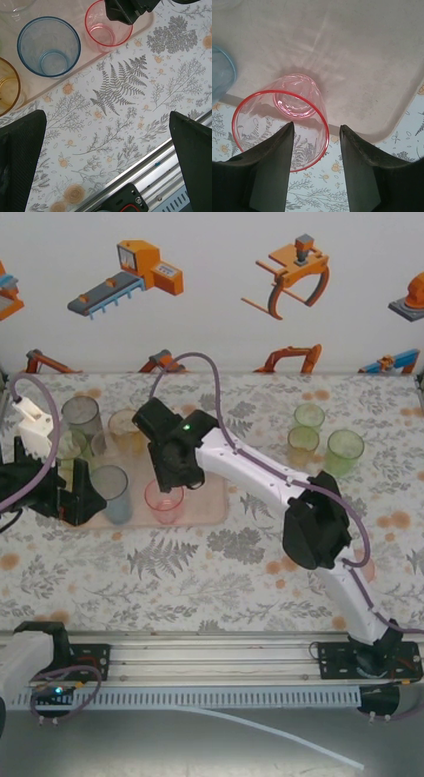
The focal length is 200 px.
[request] how far ahead along the gripper direction is the aluminium table rail at column 167, row 168
A rough figure will do. Use a full sentence.
[reply] Ignoring sideways offset, the aluminium table rail at column 167, row 168 is ahead of the fingertips along the gripper's pointing direction by 7 centimetres.
[request] Where does the aluminium table rail at column 167, row 168 sit, left or right, with respect to the gripper? Use a full sentence.
[reply] Horizontally, the aluminium table rail at column 167, row 168 is offset from the gripper to the right.
